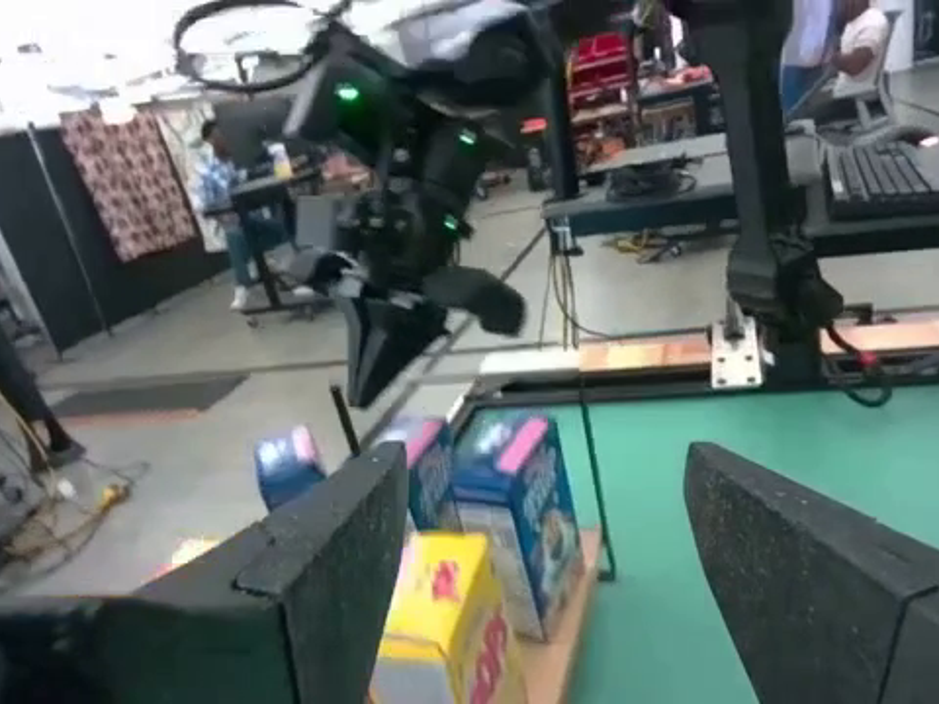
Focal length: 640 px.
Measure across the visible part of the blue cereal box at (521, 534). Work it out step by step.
Physical span ≈ 13.4 cm
Endpoints: (496, 422), (544, 637)
Span in the image = √((544 − 496)² + (637 − 422)²) = 220 px
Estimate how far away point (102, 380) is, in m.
4.29
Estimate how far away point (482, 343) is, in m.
3.40
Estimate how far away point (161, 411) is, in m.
3.52
